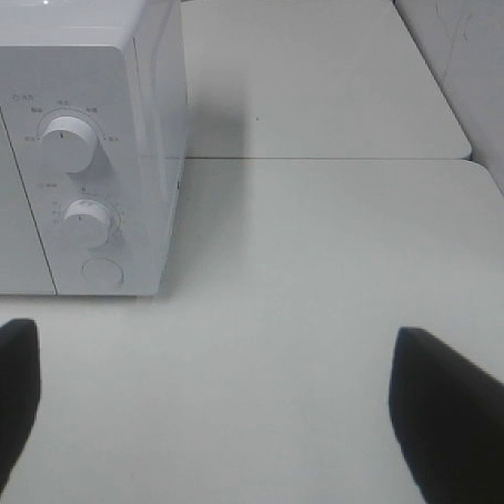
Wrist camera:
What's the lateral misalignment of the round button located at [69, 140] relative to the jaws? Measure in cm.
Close to 10.2 cm to the left.
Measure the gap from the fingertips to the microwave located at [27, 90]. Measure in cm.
Close to 31.5 cm.
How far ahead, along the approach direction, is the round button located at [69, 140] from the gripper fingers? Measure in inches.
The round button located at [69, 140]: 11.0 in.
